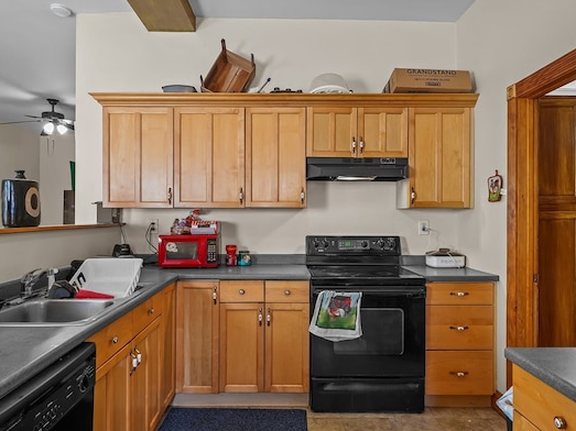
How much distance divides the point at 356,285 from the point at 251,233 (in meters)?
1.04

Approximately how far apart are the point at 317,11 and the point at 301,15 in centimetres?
14

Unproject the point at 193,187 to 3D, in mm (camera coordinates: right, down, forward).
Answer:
(-701, -207, 2847)

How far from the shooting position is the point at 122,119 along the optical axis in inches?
111

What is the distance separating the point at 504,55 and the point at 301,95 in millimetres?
1364

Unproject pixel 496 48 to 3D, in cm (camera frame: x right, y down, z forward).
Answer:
(142, -114, 263)

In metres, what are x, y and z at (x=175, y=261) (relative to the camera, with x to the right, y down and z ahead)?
(-0.82, 0.34, 2.82)

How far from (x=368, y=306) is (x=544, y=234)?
128 cm

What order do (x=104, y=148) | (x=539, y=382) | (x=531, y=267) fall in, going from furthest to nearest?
(x=104, y=148) → (x=531, y=267) → (x=539, y=382)

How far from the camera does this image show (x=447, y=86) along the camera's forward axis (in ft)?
9.30

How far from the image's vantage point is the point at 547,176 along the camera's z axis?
8.41 ft

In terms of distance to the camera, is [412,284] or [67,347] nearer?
[67,347]

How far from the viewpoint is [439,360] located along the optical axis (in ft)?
8.40

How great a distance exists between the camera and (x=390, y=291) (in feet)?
8.24

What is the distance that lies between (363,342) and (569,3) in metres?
2.17

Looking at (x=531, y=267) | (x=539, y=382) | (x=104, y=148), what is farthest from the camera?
(x=104, y=148)

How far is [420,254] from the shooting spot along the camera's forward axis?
10.5ft

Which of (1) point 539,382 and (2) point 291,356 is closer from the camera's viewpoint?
(1) point 539,382

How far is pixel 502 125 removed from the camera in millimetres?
2524

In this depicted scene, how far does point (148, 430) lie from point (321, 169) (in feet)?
6.31

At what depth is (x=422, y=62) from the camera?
323 cm

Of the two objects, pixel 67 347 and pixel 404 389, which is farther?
pixel 404 389

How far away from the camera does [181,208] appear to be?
10.1 ft
